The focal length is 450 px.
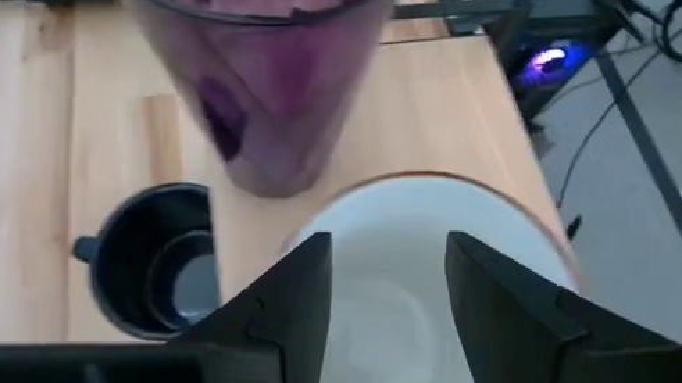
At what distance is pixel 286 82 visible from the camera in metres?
0.137

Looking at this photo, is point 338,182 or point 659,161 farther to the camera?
point 659,161

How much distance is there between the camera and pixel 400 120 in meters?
0.290

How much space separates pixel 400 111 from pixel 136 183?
0.243m

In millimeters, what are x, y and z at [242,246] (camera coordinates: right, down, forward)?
(-53, 30, 247)

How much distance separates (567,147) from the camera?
1417 mm

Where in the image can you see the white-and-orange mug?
(420, 283)

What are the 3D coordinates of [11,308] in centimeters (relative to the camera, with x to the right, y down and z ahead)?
(-25.0, 8.9, 35.0)

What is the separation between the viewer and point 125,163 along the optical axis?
1.312ft

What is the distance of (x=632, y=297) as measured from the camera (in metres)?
1.266

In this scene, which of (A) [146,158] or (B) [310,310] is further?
(A) [146,158]

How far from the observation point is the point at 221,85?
0.139 metres

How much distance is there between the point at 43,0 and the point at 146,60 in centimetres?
11.5

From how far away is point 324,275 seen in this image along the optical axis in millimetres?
87

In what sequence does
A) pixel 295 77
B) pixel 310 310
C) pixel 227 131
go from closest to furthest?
pixel 310 310 < pixel 295 77 < pixel 227 131

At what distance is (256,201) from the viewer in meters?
0.258

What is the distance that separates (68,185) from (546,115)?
1.414 metres

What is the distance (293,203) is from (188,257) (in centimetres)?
16.0
